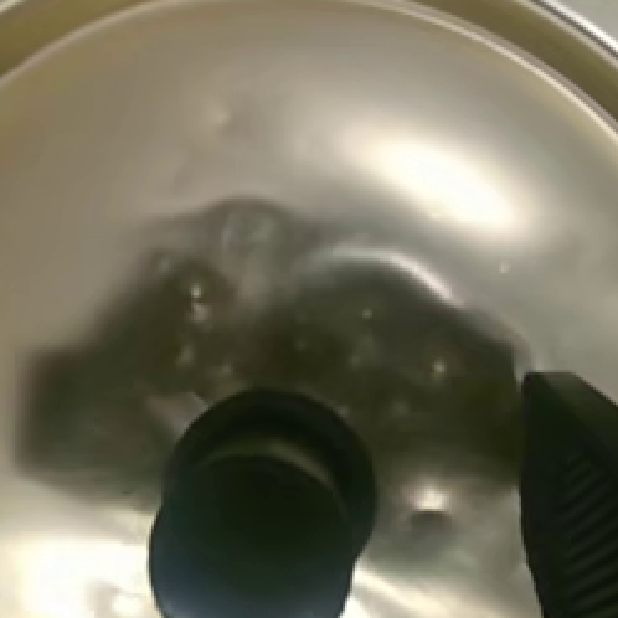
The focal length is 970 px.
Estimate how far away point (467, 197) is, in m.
0.132
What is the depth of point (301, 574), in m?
0.100
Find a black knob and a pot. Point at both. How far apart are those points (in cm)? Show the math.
Black knob: at (269, 497), depth ≈ 10.2 cm
Pot: at (341, 125), depth ≈ 13.2 cm
Difference in the image plane ≈ 4.1 cm
Depth difference = 13.2 − 10.2 = 3.0 cm
Distance = √(difference in the image plane² + depth difference²) = √(4.1² + 3.0²) = 5.1 cm
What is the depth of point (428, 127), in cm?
13.2
